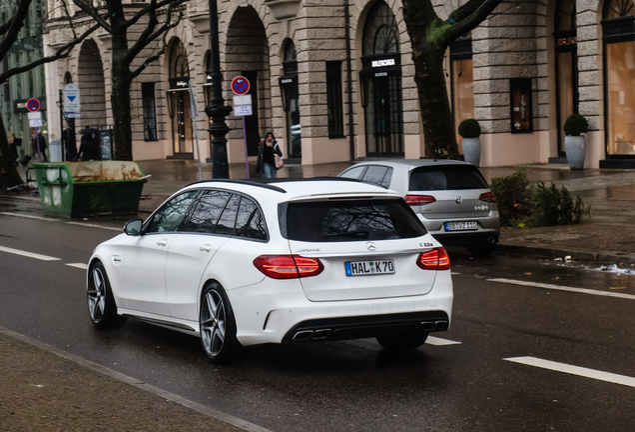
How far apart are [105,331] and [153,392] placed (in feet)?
10.5

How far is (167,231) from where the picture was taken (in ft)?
27.6

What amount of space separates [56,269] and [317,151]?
24.4 meters

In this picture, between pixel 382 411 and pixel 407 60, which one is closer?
pixel 382 411

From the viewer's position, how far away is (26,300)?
35.8ft

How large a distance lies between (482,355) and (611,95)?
22362mm

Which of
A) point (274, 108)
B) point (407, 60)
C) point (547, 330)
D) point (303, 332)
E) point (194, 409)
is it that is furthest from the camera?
point (274, 108)

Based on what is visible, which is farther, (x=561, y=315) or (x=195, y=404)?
(x=561, y=315)

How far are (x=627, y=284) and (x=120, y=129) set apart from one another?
66.2 ft

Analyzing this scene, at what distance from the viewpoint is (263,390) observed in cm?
670

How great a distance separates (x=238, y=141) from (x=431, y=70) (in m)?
27.1

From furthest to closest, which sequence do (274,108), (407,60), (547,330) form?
(274,108)
(407,60)
(547,330)

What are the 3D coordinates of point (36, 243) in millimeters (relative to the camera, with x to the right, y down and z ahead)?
(-4801, 469, 17062)

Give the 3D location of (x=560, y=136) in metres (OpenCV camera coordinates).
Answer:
(7.70, -2.51, 31.62)

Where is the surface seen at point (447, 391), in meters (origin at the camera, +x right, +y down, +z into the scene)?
(0.86, 1.15, 6.56)

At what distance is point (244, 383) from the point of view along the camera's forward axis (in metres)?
6.92

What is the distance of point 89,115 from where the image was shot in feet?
192

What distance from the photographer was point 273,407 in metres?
6.25

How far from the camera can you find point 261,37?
4388cm

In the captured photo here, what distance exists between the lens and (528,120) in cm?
3181

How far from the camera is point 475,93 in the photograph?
103ft

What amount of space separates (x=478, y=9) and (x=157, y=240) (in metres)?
9.35
